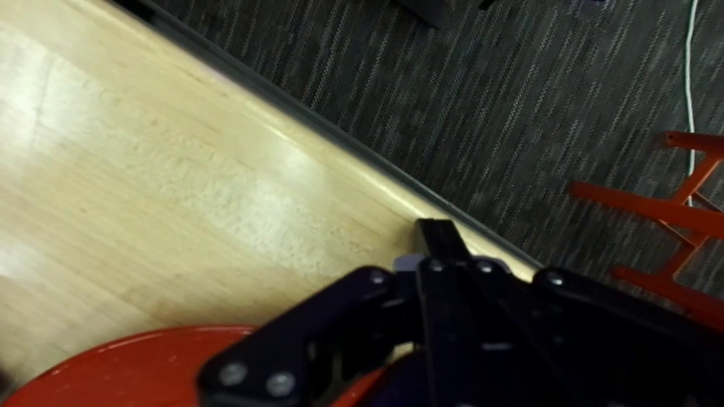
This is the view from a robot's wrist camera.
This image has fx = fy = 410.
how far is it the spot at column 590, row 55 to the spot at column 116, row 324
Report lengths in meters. Around 1.233 meters.
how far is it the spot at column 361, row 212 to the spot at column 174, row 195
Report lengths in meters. Around 0.076 meters.
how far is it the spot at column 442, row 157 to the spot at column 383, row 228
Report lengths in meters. Around 0.994 meters.
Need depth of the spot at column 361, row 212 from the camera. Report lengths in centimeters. Around 16.9 centimeters.
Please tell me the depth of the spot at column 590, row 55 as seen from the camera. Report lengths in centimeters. Around 109.1 centimeters.
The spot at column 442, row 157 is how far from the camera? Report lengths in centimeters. Around 113.3 centimeters.
